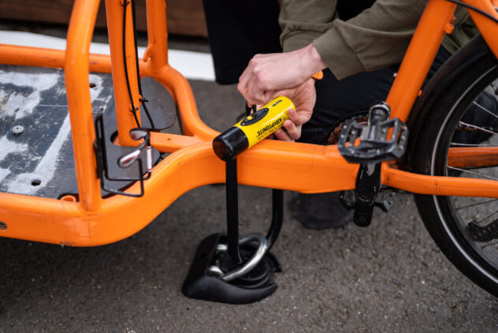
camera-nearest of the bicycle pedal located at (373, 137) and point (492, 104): the bicycle pedal located at (373, 137)
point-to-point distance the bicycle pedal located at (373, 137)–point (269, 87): 0.20 meters
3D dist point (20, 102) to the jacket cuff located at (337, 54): 0.62 meters
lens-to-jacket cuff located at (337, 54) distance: 1.22 meters
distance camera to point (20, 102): 1.45 meters
